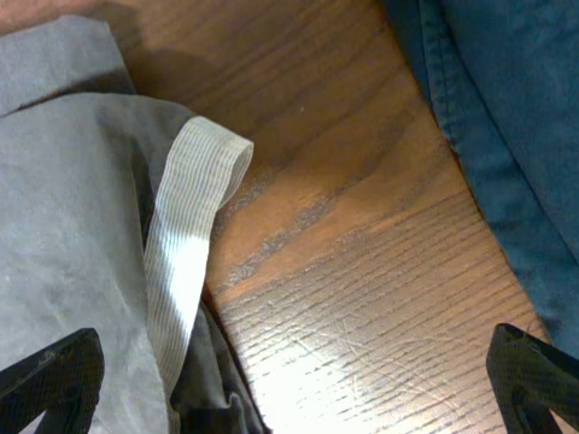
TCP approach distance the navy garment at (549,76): 9.2 centimetres
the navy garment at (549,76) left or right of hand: Right
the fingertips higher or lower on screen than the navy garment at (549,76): Lower
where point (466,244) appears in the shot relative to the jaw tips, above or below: Above
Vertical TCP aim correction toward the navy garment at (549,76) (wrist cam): Up
